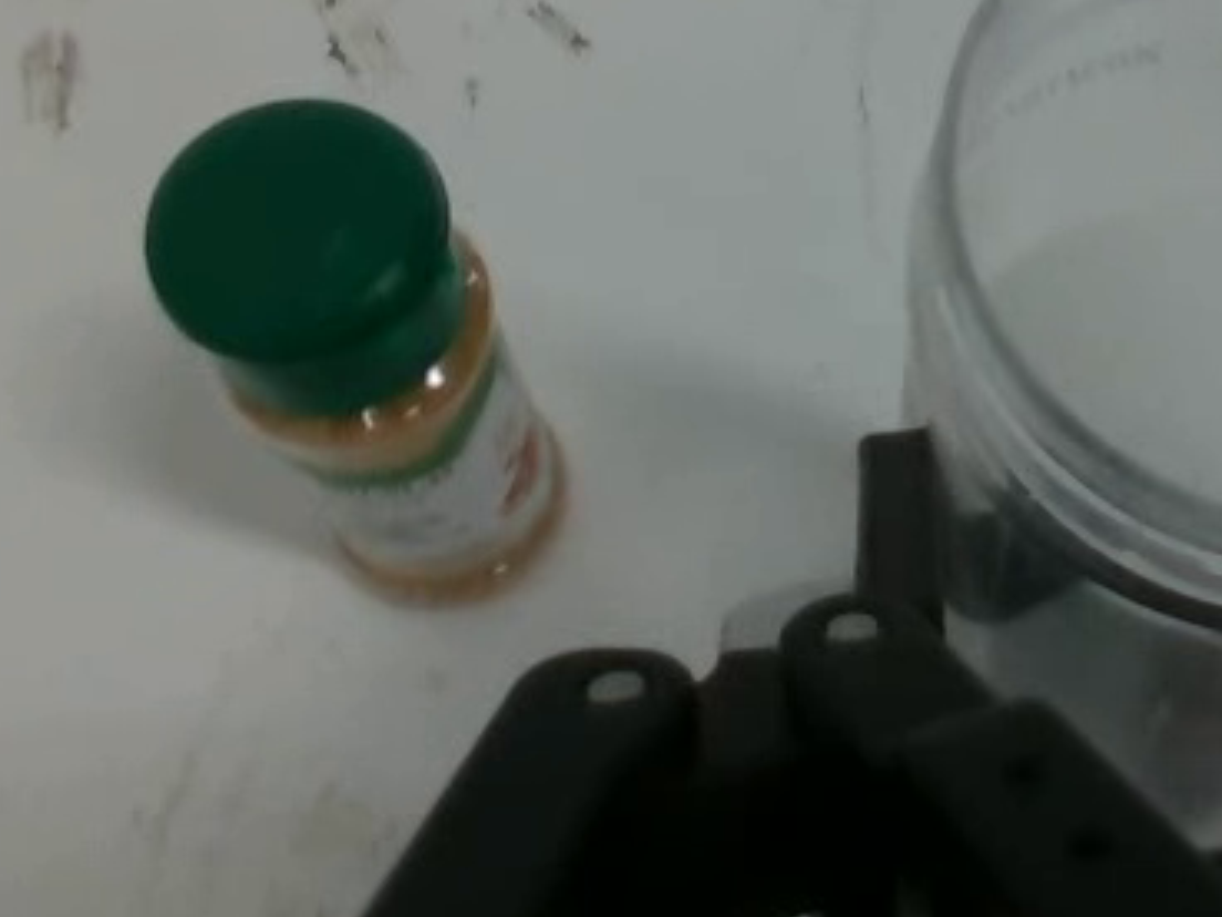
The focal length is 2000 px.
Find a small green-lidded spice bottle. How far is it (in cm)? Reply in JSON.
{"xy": [310, 257], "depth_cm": 24.7}
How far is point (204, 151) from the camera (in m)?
0.253
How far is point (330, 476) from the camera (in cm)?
28.0
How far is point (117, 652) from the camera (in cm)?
32.7
